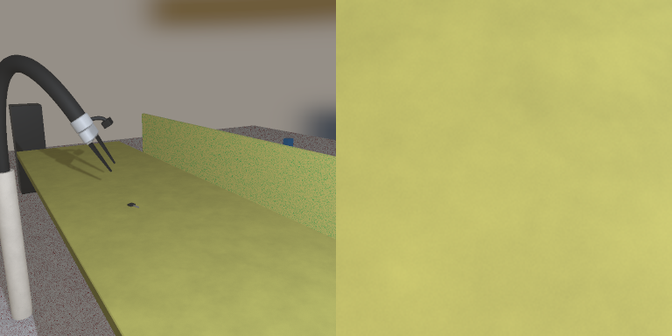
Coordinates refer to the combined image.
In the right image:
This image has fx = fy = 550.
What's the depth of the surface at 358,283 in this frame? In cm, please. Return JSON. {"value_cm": 22.6}
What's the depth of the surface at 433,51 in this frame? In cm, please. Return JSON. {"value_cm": 29.7}
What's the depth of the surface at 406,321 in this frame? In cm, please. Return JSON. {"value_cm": 22.0}
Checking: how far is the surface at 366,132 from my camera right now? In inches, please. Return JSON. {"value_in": 10.4}
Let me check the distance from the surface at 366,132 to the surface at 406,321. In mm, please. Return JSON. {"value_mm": 97}
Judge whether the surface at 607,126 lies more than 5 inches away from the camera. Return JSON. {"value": true}
